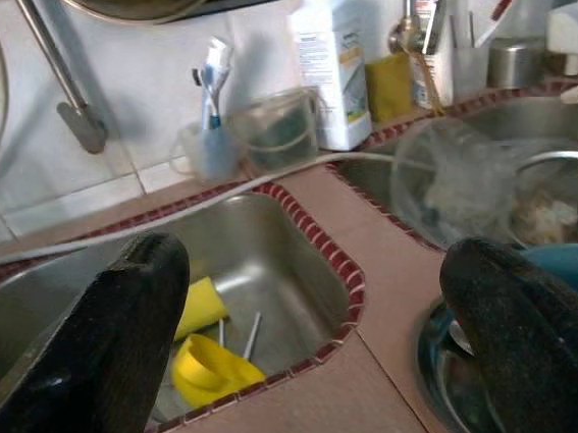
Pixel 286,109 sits 52.6 centimetres from the camera.
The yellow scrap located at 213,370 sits 37.8 centimetres from the camera.
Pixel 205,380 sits 36.2 centimetres from the camera.
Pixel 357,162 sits 57.7 centimetres from the camera.
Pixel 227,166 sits 57.1 centimetres from the camera.
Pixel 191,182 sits 60.5 centimetres from the camera.
